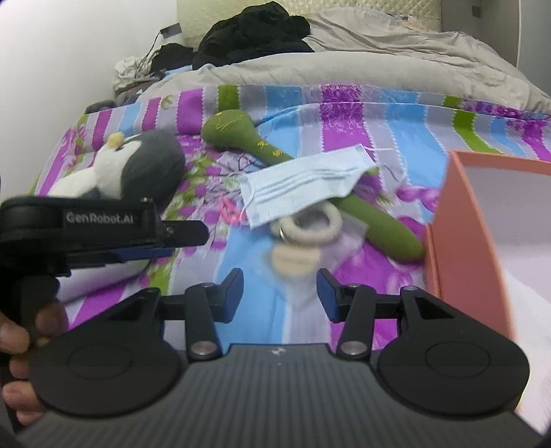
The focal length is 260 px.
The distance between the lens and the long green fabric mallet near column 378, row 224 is 9.9 inches.
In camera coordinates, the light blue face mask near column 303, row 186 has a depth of 11.7 inches.
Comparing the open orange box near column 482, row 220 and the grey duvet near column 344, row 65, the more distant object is the grey duvet.
